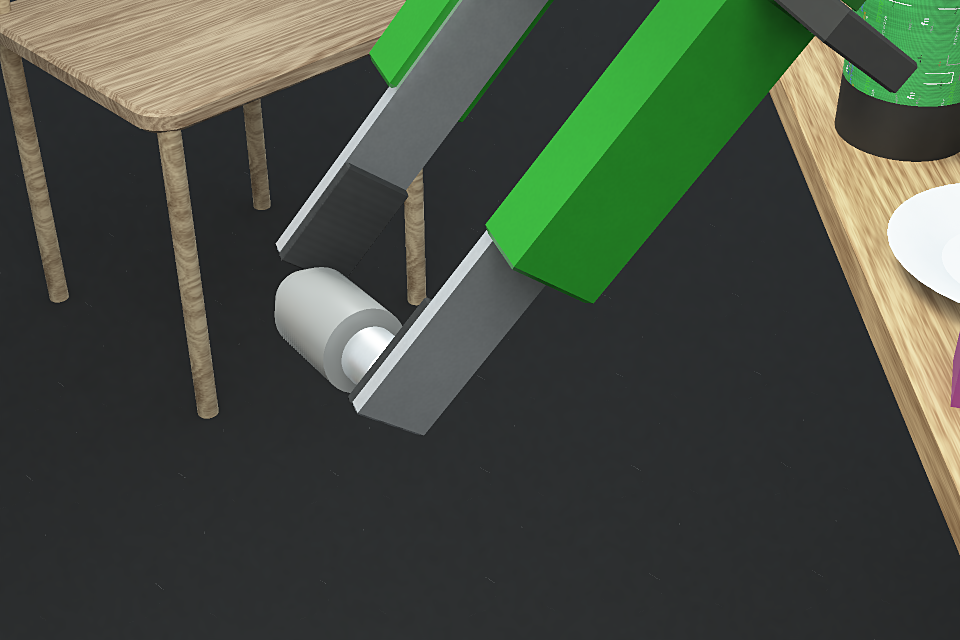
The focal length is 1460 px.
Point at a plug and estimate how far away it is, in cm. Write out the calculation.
Pixel: (333, 324)
Endpoints: (302, 355), (356, 286)
Apparent size = √((356 - 302)² + (355 - 286)²) = 88 px
True size ≈ 1.8 cm
Depth = focal length × true size / apparent size = 1460 × 1.8 / 88 = 29.9 cm
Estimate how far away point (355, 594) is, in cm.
169.8
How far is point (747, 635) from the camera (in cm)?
164.7
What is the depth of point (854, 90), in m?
0.948
